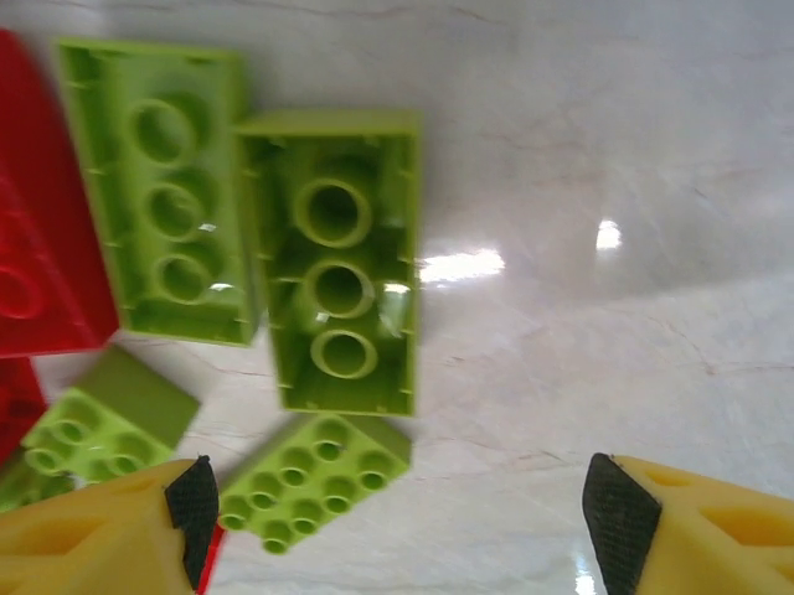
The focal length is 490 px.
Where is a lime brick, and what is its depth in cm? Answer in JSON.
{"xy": [326, 459], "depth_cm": 13.5}
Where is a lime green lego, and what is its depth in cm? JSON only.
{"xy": [331, 176], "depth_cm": 9.0}
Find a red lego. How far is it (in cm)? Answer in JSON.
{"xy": [56, 303], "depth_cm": 10.7}
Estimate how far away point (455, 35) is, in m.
0.092
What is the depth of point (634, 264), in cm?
11.2
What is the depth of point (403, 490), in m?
0.159
